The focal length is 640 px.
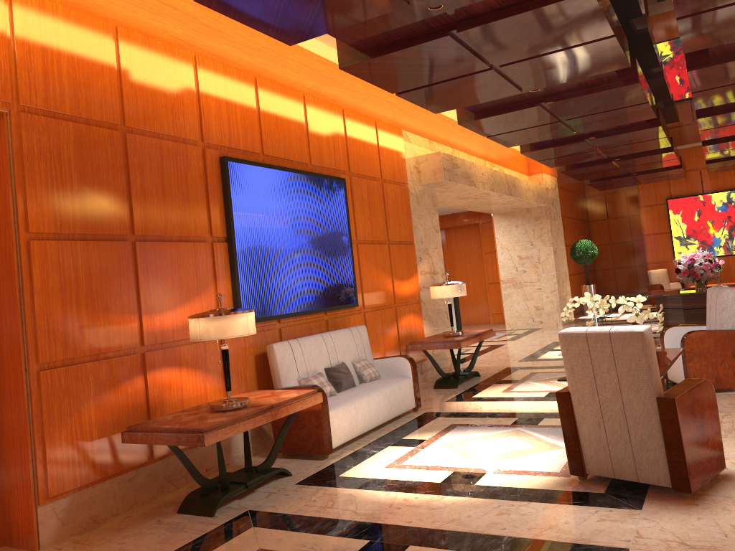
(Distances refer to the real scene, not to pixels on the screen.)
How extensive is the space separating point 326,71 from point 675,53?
5.19 metres

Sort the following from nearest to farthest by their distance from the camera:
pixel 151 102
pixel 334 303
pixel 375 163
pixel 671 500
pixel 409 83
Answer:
pixel 671 500 → pixel 151 102 → pixel 409 83 → pixel 334 303 → pixel 375 163

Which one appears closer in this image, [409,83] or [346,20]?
[346,20]

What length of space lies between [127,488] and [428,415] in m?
3.01

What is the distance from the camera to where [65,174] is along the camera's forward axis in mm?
4151

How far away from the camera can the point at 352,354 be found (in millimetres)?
6377

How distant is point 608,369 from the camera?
3685 mm

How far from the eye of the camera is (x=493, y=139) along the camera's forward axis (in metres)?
9.29

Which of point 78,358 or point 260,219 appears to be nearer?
point 78,358

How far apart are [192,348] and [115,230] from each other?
1.10m

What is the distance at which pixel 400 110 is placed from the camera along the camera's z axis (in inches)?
350

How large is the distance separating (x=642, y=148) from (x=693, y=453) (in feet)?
29.4

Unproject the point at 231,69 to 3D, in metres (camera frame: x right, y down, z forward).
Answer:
(-1.23, -1.64, 5.75)

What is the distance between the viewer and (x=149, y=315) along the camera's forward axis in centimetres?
461

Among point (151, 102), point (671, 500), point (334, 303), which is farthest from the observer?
point (334, 303)

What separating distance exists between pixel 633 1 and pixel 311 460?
5.89 m

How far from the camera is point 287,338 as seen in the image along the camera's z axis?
600cm

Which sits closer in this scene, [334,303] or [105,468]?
[105,468]

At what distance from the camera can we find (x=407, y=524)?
3.56m

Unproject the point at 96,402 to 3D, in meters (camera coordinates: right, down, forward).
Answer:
(-1.77, 1.00, 4.15)

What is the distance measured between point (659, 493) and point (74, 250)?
386 centimetres

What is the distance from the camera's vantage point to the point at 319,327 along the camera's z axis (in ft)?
21.2

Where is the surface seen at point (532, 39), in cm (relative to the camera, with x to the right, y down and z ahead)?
(140, -179, 541)
